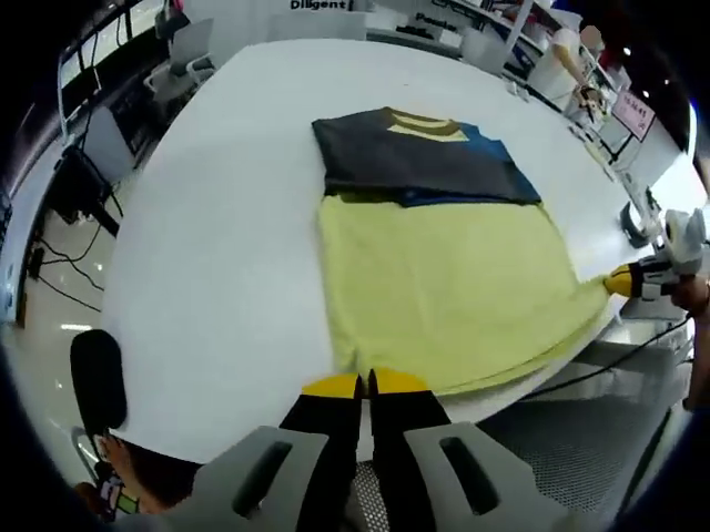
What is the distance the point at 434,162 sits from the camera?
0.27 metres

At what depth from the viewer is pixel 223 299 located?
173 mm

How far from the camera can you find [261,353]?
0.531 feet

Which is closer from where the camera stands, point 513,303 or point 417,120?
point 513,303

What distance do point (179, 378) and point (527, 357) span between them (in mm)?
314

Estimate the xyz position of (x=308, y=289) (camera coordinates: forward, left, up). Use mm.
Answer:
(188, 42, -19)

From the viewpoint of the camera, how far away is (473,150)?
1.024 feet

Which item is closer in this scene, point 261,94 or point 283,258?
point 283,258

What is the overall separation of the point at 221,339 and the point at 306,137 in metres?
0.26

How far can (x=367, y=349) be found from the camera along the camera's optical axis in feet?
0.52

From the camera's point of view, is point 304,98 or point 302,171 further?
point 304,98

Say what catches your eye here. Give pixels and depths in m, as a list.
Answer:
- short-sleeved garment [443,277]: 0.207 m
- large white table [212,266]: 0.183 m

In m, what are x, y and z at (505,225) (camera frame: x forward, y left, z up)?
(0.257, -0.185, 0.052)

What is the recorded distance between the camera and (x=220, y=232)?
198 millimetres

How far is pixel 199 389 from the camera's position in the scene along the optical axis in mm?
139

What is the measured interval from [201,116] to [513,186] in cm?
53.8

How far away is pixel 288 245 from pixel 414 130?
0.26m

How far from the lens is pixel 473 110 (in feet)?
1.36
